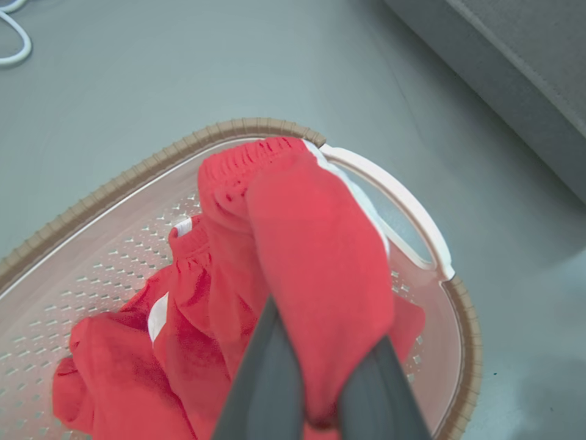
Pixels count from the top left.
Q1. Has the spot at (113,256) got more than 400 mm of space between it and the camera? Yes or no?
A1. No.

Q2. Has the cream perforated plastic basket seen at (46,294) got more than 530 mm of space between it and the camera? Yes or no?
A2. No.

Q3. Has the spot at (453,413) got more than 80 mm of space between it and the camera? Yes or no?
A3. Yes.

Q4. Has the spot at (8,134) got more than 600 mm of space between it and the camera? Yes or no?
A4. No.

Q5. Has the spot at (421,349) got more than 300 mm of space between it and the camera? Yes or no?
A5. No.

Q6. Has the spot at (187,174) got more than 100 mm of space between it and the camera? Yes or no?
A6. Yes.

